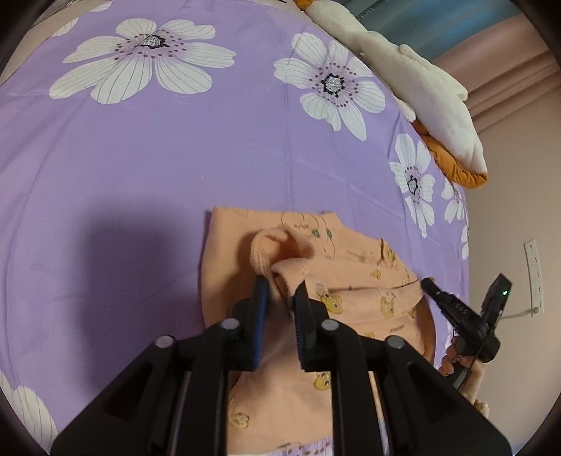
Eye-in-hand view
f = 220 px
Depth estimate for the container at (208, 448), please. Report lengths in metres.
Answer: I can't tell, because I don't see any container.
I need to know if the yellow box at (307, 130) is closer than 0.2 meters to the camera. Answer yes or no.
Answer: I'd need a view that shows the yellow box, and this one doesn't.
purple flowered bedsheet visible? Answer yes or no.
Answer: yes
